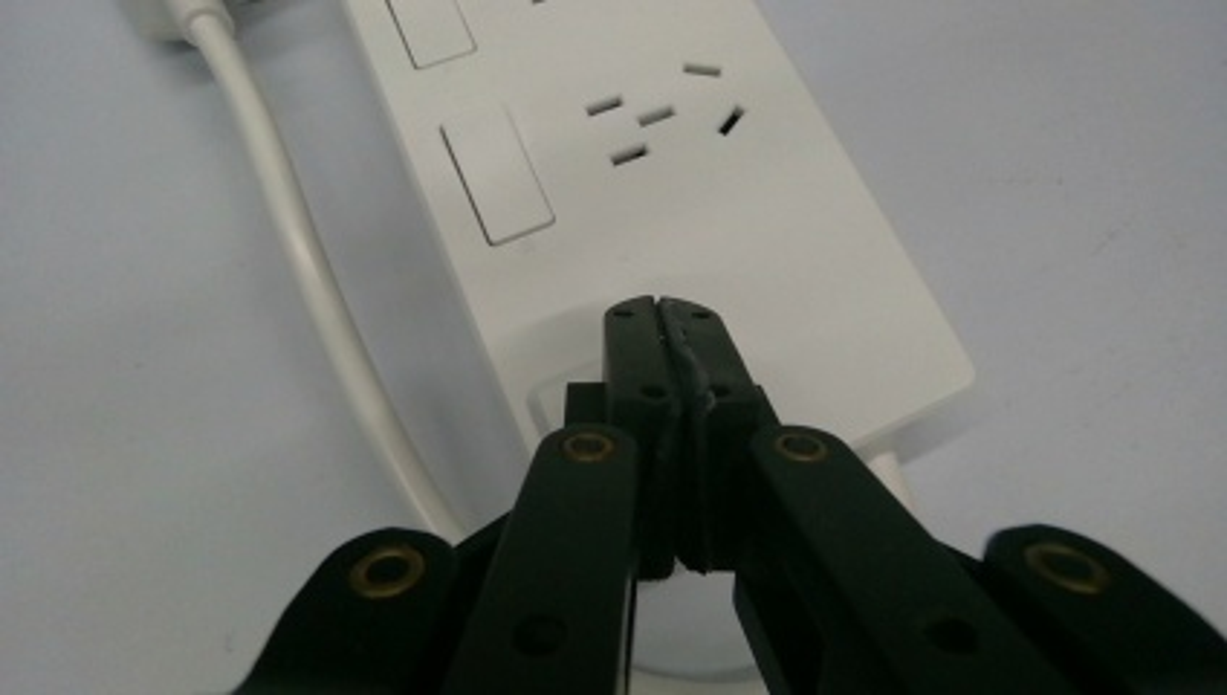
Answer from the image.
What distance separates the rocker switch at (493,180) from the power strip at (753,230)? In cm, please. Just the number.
5.3
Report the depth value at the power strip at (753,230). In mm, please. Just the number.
126
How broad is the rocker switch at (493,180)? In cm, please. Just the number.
1.4
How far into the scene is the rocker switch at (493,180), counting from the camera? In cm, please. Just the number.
12.6
